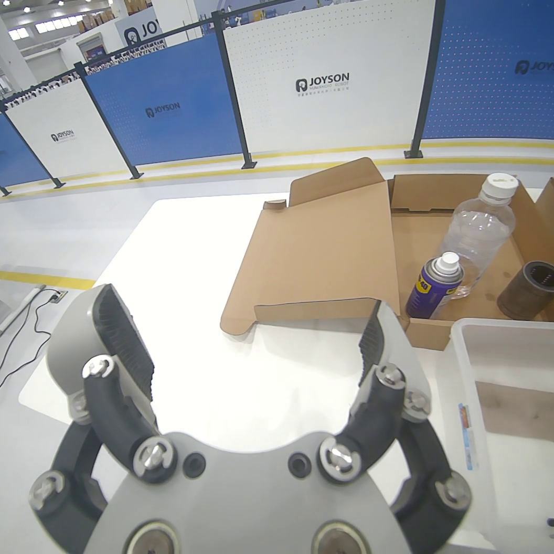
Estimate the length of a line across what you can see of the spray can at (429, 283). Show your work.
True span ≈ 4.3 cm
Edge pixels: (418, 276), (450, 296)
Apparent span = √((450 − 418)² + (296 − 276)²) = 38 px
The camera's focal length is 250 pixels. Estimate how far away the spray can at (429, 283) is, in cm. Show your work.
Depth = focal length × true span / apparent span = 250 × 4.3 / 38 = 28.3 cm
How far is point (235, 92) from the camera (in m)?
2.089
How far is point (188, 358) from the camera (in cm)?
40.7
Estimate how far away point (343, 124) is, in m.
2.068
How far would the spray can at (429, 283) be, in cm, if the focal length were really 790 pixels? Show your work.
Depth = focal length × true span / apparent span = 790 × 4.3 / 38 = 89.4 cm
